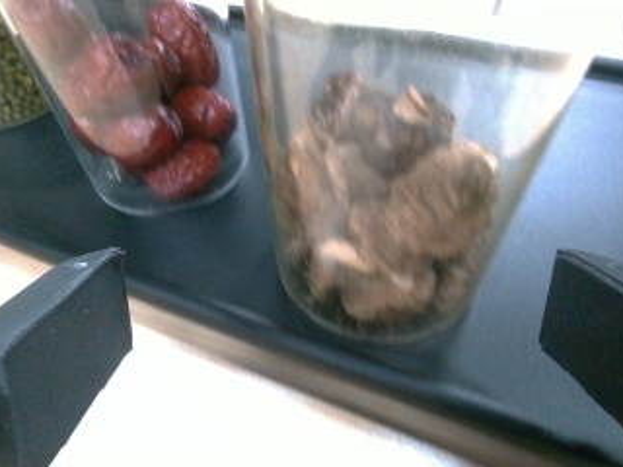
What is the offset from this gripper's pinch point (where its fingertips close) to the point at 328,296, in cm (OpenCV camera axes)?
(-0.1, 1.1, 0.2)

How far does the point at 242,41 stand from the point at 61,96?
0.14 m

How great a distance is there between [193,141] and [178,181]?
1.5cm

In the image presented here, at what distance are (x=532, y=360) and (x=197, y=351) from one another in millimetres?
95

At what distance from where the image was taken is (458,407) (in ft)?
0.35

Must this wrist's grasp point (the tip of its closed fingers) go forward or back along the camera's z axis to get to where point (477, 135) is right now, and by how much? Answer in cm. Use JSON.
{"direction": "back", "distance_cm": 3.3}

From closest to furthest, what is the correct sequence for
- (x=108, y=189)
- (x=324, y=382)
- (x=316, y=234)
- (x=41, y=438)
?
(x=41, y=438)
(x=316, y=234)
(x=324, y=382)
(x=108, y=189)

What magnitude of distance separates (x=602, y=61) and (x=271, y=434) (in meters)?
0.23

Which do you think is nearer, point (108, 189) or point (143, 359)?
point (143, 359)

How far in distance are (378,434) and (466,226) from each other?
0.06 metres

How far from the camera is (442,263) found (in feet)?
0.33

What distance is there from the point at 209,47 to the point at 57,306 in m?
0.11

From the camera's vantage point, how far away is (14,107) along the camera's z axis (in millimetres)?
190

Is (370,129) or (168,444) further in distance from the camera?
(168,444)

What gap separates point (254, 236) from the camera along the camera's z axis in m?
0.15

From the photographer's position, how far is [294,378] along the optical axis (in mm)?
123

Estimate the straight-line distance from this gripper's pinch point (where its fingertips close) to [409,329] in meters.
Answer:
0.03

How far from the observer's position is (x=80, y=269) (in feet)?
0.25

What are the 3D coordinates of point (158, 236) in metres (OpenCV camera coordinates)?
(-0.054, 0.001, 0.149)

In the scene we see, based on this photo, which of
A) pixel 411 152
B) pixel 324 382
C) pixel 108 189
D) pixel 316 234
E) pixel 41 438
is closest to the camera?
pixel 41 438

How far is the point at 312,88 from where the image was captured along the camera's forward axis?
79 mm

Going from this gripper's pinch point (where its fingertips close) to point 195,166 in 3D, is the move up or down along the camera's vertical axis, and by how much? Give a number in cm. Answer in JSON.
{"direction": "up", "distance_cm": 3.0}

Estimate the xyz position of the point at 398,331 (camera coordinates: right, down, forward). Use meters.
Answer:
(0.024, 0.027, 0.117)

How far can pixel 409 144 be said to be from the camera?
0.261 ft

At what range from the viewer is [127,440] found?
0.367ft

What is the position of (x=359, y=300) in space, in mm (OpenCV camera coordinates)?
(12, 17, 110)

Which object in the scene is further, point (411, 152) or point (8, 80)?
point (8, 80)
